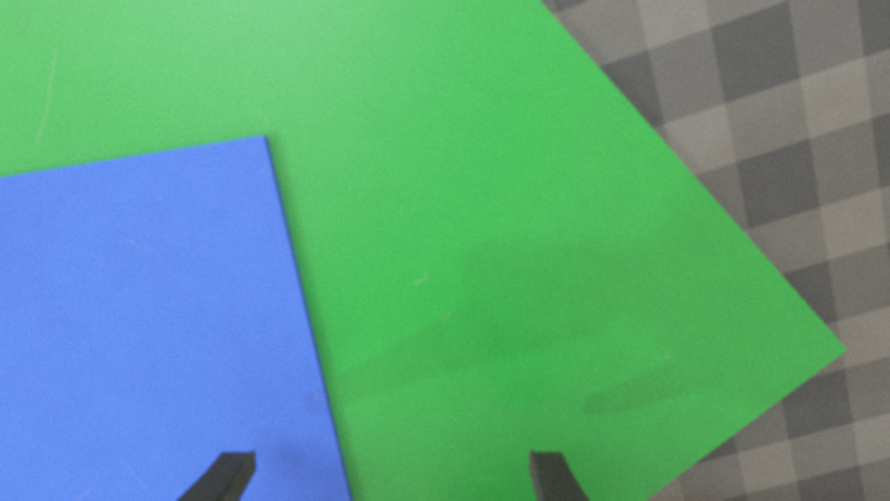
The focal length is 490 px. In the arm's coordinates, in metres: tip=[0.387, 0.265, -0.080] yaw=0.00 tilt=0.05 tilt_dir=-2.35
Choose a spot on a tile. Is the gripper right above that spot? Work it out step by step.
Tile: at (157, 331)
Where the gripper would land: (399, 424)
Error right in the picture ≈ -0.057 m
Error up in the picture ≈ 0.025 m
Picture right, in the arm's axes = (cos(yaw), sin(yaw)) = (cos(0.00), sin(0.00)) = (1.000, 0.000)
Picture up, in the arm's axes = (-sin(yaw), cos(yaw)) = (0.000, 1.000)
Move = error right × picture right + error up × picture up = -0.057 × (1.000, 0.000) + 0.025 × (0.000, 1.000) = (-0.057, 0.025) m
New position = tip + move = (0.387, 0.265) + (-0.057, 0.025) = (0.330, 0.290) m
Length of the move = √((-0.057)² + 0.025²) = 0.062 m
Lined up (within 0.02 m)? 0.062 ≥ 0.02, so no
